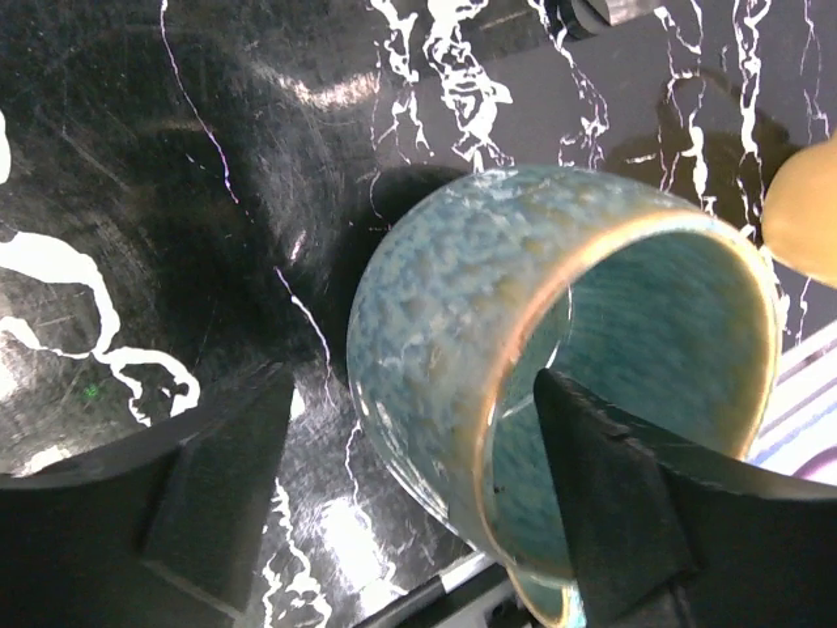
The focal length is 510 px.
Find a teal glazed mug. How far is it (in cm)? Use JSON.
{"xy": [629, 306], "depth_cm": 16.6}
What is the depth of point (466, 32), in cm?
16.3
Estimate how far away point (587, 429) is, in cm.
10.9
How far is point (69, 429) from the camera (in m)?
0.143
